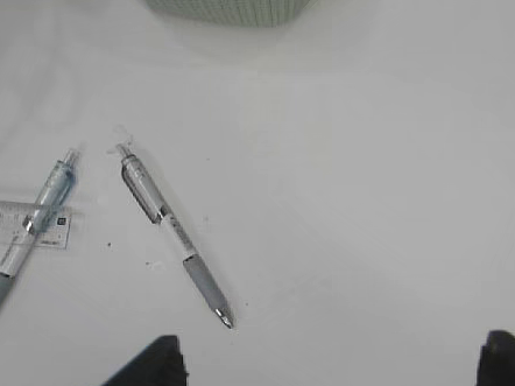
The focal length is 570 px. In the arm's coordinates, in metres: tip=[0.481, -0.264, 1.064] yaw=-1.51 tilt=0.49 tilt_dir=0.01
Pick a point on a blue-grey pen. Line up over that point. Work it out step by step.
Blue-grey pen: pixel (136, 176)
Spot straight below the gripper: (311, 290)
Gap right in the image ≈ -0.120 m
Gap up in the image ≈ 0.079 m
Image right, in the arm's axes = (cos(yaw), sin(yaw)) = (cos(-1.51), sin(-1.51)) = (0.061, -0.998)
Image up, in the arm's axes = (-sin(yaw), cos(yaw)) = (0.998, 0.061)
Move = gap right × image right + gap up × image up = -0.120 × (0.061, -0.998) + 0.079 × (0.998, 0.061) = (0.072, 0.125) m
Goal = tip + move = (0.481, -0.264) + (0.072, 0.125) = (0.553, -0.139) m
Distance to move = √(0.072² + 0.125²) = 0.144 m
Already lined up (within 0.02 m)? 0.144 ≥ 0.02, so no
